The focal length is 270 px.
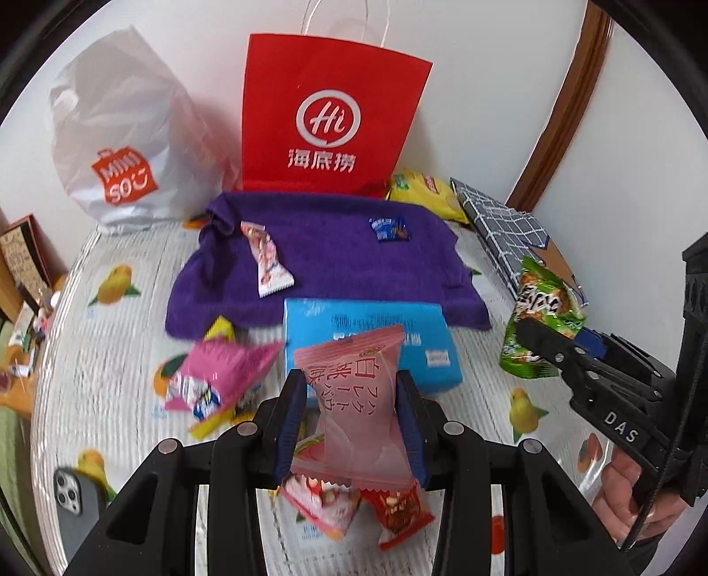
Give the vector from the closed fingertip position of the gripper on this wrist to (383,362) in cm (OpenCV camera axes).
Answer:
(1.5, -1.2, -1.7)

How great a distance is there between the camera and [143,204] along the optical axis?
27.5cm

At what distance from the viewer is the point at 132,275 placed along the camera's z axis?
0.874ft

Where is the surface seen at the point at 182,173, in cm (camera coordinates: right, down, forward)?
(-21.3, -17.2, 27.0)

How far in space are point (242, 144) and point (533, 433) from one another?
0.526m

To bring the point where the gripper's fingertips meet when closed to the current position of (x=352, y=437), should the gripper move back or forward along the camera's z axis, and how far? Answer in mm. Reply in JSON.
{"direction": "back", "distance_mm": 22}

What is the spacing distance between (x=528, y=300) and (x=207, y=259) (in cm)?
29.5

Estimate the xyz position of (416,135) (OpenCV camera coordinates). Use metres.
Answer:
(0.133, -0.338, 0.447)

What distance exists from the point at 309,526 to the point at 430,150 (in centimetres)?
62.7

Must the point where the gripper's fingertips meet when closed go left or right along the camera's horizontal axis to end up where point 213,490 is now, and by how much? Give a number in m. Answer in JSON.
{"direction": "left", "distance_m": 0.033}

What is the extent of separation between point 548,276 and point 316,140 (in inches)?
12.50

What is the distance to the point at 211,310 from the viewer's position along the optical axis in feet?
0.753

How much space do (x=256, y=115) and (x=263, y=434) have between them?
1.150 feet

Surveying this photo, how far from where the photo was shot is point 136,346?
8.68 inches

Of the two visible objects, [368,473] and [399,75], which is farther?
[399,75]

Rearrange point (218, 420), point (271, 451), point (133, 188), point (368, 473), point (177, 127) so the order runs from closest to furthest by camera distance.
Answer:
point (271, 451) → point (368, 473) → point (218, 420) → point (177, 127) → point (133, 188)

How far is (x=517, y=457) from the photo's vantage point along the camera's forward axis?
0.063 meters

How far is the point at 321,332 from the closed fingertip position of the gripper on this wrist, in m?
0.088

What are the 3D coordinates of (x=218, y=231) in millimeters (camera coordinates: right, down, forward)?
(-160, -94, 299)

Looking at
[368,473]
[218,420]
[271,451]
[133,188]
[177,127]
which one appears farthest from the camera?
[133,188]

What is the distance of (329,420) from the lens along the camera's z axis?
0.110 m

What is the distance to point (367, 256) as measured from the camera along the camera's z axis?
0.364m

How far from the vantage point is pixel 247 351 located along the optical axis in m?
0.187

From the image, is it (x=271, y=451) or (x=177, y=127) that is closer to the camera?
(x=271, y=451)

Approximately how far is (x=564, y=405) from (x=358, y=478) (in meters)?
0.365

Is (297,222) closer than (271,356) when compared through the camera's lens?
No

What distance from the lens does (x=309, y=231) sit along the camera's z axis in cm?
36.9
